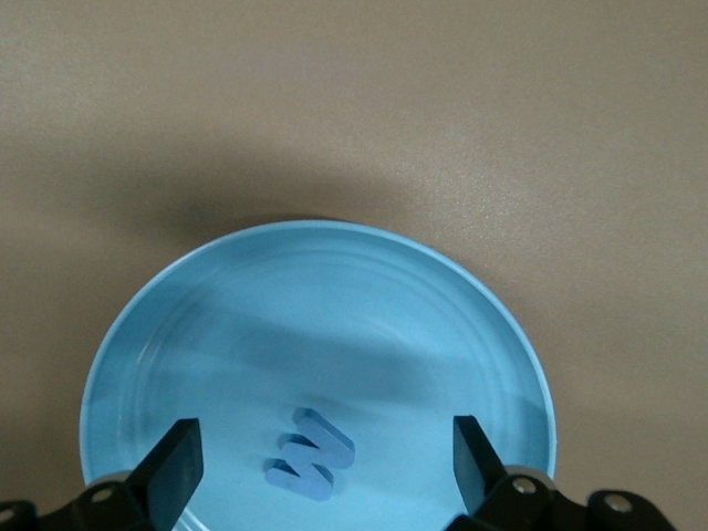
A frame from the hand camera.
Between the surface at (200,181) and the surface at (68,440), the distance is 14.0 centimetres.
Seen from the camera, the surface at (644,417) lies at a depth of 19.9 centimetres.
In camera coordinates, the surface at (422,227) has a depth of 18.6 centimetres.
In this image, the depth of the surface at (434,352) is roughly 19.0 centimetres.
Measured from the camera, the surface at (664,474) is 20.3 centimetres away.
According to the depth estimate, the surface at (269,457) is 19.7 centimetres from the camera.
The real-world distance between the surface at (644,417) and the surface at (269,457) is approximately 17.6 centimetres.
